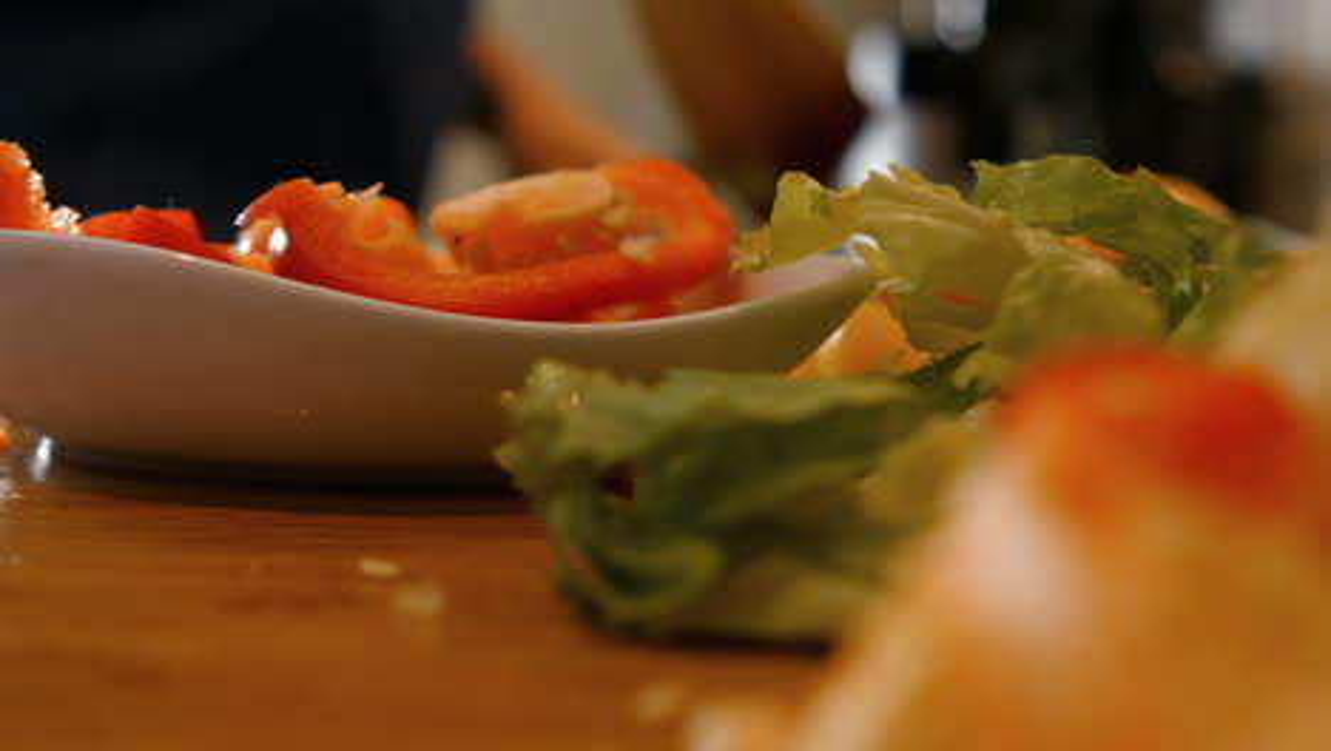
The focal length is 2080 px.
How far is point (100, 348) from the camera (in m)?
0.35
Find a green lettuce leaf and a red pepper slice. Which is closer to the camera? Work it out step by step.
Green lettuce leaf: at (715, 493), depth ≈ 28.5 cm
Red pepper slice: at (544, 268), depth ≈ 36.9 cm
Compare the depths: 28.5 < 36.9
Closer: green lettuce leaf
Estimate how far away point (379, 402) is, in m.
0.35
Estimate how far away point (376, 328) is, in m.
0.34
